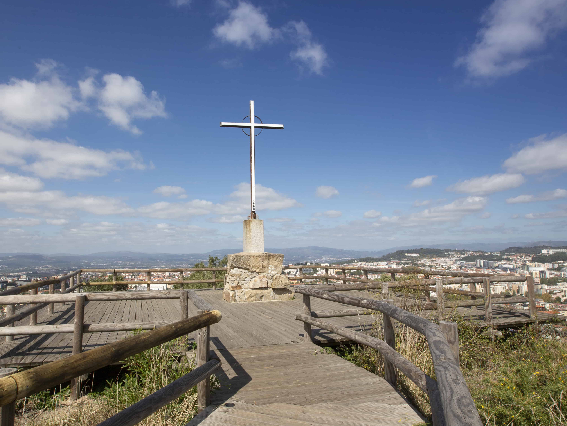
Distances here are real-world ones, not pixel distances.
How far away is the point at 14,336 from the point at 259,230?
5277 millimetres

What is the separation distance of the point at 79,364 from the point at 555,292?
1737cm

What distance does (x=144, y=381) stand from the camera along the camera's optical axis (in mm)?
3760

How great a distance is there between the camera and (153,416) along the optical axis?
10.3ft

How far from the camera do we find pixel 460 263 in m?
22.1

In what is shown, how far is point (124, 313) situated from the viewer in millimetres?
8353

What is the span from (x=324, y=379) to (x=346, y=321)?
321cm

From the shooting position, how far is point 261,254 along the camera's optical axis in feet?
29.6

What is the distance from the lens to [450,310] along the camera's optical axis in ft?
22.9

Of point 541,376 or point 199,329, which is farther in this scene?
point 541,376

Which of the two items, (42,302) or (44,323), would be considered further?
(44,323)

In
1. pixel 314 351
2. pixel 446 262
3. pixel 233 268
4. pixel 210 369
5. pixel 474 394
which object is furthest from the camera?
pixel 446 262

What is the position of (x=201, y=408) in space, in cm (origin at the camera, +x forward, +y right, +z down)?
(328, -73, 173)

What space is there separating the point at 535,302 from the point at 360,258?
32017mm

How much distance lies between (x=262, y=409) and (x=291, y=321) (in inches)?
149

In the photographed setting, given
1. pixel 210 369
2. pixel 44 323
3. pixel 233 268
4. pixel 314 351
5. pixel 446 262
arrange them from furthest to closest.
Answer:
pixel 446 262
pixel 233 268
pixel 44 323
pixel 314 351
pixel 210 369

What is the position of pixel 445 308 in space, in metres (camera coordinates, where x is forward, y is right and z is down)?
(7.06, 2.86, 1.71)

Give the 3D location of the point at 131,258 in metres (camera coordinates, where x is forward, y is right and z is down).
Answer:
(68.24, -28.66, 8.77)

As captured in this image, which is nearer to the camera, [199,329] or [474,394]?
[199,329]

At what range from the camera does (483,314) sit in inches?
336

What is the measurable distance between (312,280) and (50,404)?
400 inches

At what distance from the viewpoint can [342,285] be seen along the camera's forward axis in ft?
19.3

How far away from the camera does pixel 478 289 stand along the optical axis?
46.0 ft
